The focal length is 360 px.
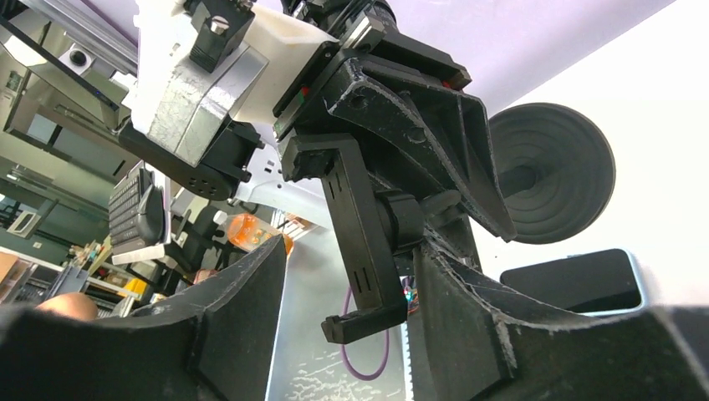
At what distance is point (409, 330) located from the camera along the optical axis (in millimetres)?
550

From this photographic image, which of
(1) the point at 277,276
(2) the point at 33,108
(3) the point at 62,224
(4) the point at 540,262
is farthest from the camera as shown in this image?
(3) the point at 62,224

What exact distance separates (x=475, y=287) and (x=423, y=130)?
3.53 inches

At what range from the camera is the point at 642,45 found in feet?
1.684

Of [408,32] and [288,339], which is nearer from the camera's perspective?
[408,32]

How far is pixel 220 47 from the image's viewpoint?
117mm

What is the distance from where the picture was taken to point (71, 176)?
4.796m

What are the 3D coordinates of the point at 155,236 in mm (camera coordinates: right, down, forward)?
(-320, 56, 585)

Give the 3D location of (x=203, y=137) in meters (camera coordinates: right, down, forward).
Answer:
(-0.054, -0.023, 0.131)

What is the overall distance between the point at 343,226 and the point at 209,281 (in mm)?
58

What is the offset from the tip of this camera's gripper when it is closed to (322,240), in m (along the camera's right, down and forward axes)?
(-0.070, 0.074, 0.707)

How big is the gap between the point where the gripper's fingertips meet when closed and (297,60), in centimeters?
8.0

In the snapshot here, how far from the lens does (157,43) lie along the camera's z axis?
11.8 cm

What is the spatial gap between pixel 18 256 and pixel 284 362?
3114 millimetres

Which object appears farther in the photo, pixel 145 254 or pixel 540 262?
pixel 145 254

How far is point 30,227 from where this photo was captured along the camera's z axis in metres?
4.613

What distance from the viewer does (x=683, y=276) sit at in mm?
354

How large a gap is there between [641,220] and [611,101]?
194 millimetres

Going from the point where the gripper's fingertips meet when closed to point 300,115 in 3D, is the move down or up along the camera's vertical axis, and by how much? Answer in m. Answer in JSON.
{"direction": "up", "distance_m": 0.056}

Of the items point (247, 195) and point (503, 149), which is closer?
point (503, 149)

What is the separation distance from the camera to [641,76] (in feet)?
1.605

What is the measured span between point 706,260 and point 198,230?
9.703 feet

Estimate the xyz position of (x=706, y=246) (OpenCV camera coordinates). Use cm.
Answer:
(34.7, 4.4, 35.3)

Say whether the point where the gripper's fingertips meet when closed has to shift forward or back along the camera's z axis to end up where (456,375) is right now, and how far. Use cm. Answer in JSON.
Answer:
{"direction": "back", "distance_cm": 6.1}

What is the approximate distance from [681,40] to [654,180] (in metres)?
0.216

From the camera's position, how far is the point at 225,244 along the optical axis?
3.127 m

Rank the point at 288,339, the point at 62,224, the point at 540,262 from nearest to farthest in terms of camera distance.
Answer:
1. the point at 540,262
2. the point at 288,339
3. the point at 62,224
